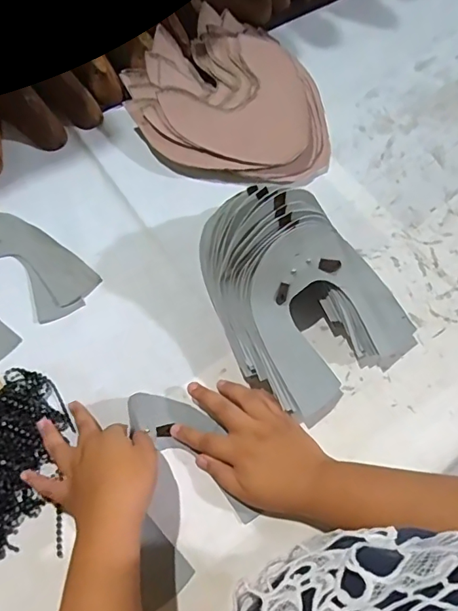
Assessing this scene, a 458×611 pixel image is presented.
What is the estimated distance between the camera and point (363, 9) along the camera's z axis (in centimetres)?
72.9

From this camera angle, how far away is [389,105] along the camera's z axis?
0.644 meters

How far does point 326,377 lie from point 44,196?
38.9 cm

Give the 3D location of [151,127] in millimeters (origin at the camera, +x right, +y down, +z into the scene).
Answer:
(-94, -215, 576)

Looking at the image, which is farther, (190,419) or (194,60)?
(194,60)

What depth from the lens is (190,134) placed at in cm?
56.1

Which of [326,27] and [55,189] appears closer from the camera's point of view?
[55,189]

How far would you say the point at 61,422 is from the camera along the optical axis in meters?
0.464

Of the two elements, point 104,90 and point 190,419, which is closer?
point 190,419

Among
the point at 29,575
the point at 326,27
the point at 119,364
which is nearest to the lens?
the point at 29,575

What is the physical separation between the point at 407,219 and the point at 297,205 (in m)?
0.200

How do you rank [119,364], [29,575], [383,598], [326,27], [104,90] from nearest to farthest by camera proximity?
1. [383,598]
2. [29,575]
3. [119,364]
4. [104,90]
5. [326,27]

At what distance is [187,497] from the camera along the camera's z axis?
0.439m

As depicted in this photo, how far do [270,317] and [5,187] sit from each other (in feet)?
1.207

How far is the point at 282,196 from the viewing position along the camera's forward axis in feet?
1.392

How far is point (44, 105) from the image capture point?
571 millimetres

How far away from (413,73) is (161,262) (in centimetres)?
46.3

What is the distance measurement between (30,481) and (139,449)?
0.100 metres

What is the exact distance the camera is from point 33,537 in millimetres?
425

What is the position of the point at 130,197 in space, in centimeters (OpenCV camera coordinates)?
(-11.8, -12.8, 56.9)

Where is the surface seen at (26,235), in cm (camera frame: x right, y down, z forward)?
(-23.2, -8.0, 54.8)

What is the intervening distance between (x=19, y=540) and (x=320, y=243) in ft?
1.252

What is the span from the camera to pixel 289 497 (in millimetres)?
396
